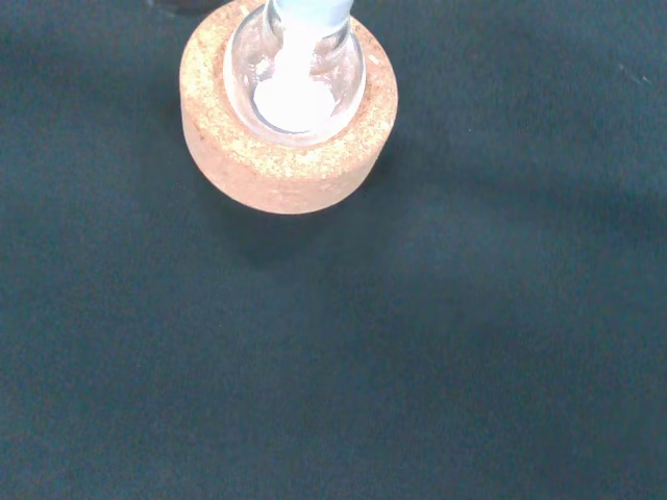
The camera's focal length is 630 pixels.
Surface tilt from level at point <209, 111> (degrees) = 12
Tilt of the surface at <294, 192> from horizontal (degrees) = 87
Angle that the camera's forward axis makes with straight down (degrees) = 23
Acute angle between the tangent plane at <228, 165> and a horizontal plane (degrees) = 87
